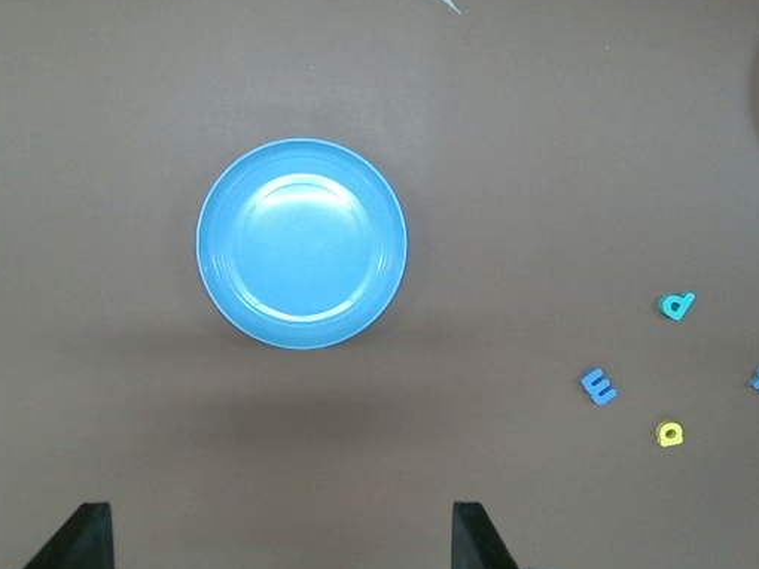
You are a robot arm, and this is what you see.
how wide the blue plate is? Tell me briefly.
Close to 0.199 m.
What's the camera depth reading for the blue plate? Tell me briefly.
It's about 0.559 m away.
